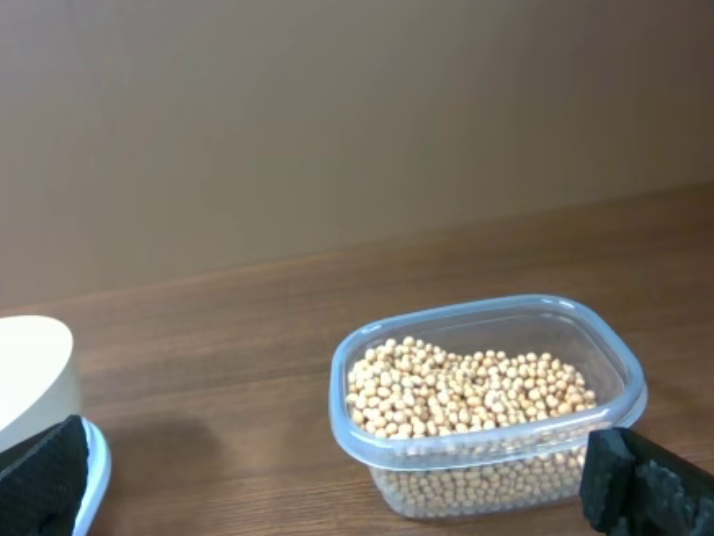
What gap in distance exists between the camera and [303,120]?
56.9cm

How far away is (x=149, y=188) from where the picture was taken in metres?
0.593

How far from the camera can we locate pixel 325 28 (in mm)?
528

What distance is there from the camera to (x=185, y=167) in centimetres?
58.4

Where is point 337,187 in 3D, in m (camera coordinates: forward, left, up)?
(0.607, 0.023, 0.093)

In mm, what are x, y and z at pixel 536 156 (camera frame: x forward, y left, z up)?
(604, -204, 128)

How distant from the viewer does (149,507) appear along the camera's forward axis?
1.098ft

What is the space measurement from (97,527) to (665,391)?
0.373m

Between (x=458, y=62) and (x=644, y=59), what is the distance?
0.200m

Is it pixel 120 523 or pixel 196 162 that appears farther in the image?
pixel 196 162

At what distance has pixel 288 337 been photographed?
48.3cm

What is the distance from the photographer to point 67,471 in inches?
3.45

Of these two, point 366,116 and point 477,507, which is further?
point 366,116

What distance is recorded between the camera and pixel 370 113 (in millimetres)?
570

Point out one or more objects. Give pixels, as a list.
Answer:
- clear plastic container (489,406)

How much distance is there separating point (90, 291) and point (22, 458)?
63.9 cm

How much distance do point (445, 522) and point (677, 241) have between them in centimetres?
38.6

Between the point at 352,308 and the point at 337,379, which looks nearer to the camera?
the point at 337,379
